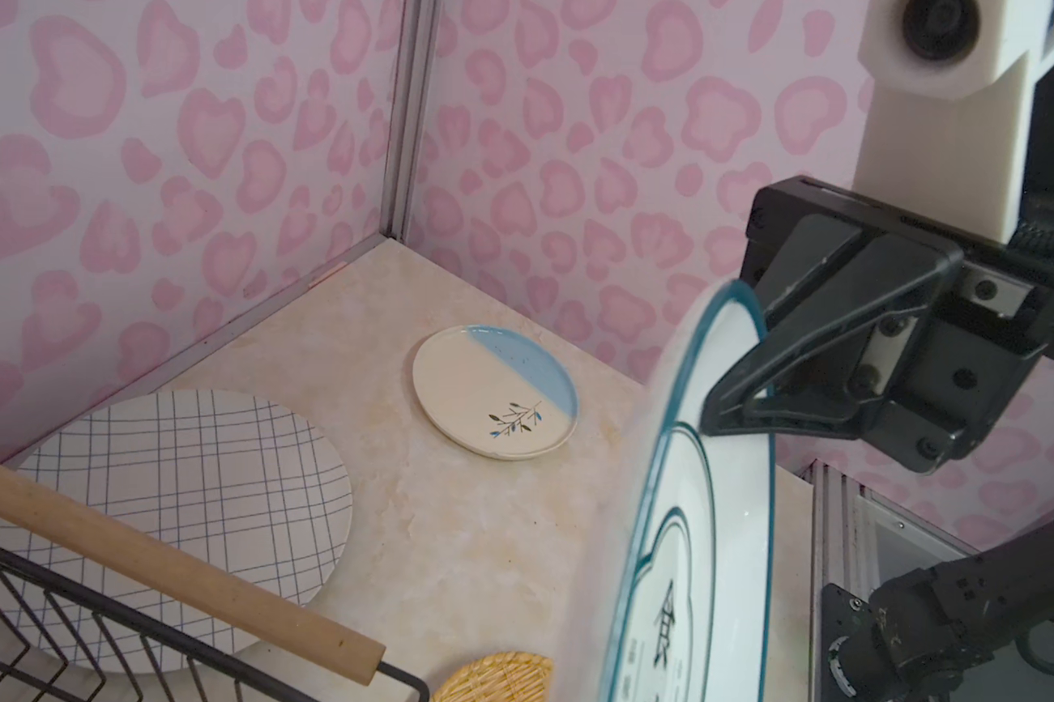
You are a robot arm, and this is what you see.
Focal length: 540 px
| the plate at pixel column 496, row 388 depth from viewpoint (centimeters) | 67 |
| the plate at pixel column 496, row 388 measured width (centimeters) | 21 |
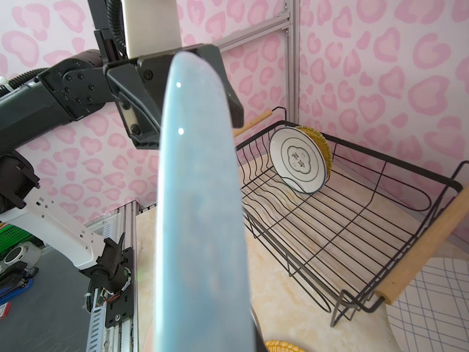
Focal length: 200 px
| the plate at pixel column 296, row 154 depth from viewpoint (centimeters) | 58 |
